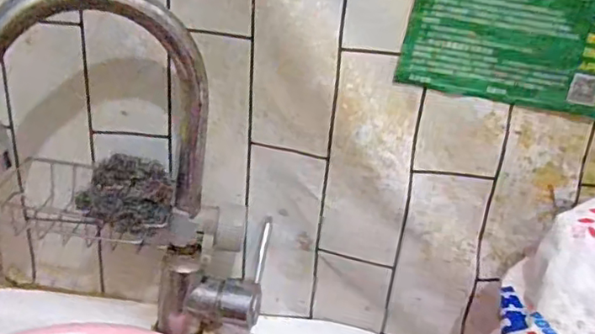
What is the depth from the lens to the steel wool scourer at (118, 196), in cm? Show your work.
Opposite edges: (76, 194), (170, 217)
Physical size parallel to the image plane: about 8.2 cm
Size in the image = sqrt((170 - 76)^2 + (217 - 194)^2) = 97 px
Focal length: about 570 px
Depth = focal length * physical size / size in the image = 570 * 8.2 / 97 = 48.2 cm
